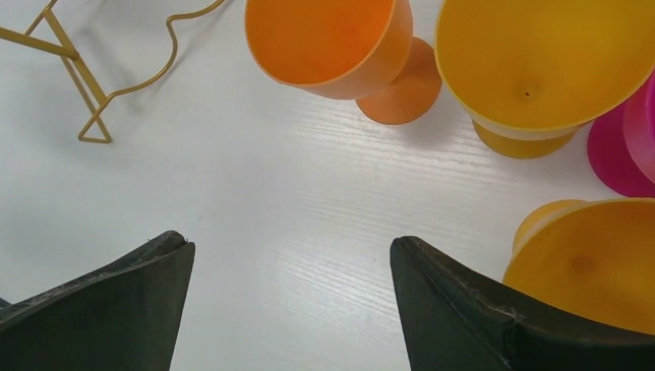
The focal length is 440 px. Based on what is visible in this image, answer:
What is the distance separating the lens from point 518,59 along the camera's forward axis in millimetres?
266

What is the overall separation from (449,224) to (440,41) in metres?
0.190

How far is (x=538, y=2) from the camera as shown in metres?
0.222

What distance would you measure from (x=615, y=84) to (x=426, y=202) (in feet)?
0.593

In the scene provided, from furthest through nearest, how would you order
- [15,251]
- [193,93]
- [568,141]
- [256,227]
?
[15,251], [193,93], [256,227], [568,141]

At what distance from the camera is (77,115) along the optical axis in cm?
51.6

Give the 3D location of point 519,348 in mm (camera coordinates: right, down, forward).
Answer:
(28, 24, 67)

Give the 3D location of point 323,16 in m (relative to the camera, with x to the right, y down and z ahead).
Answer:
(-0.003, -0.106, 0.275)

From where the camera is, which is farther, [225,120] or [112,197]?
[112,197]

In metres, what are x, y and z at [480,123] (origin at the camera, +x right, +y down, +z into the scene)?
(0.069, -0.028, 0.202)

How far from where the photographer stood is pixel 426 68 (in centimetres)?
35.9

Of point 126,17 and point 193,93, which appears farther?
point 126,17

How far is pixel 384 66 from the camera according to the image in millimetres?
234

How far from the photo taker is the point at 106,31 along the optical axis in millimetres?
498

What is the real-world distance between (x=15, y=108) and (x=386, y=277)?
54.0cm

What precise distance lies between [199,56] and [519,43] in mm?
314

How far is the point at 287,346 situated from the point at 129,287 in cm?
33.9

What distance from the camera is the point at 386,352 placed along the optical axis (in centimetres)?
37.2

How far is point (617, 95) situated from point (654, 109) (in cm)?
1.5

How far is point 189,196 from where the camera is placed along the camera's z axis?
0.450 m

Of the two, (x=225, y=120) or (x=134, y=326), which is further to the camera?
(x=225, y=120)

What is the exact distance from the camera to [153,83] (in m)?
0.471

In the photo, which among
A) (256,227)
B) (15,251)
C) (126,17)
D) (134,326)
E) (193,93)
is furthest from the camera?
(15,251)
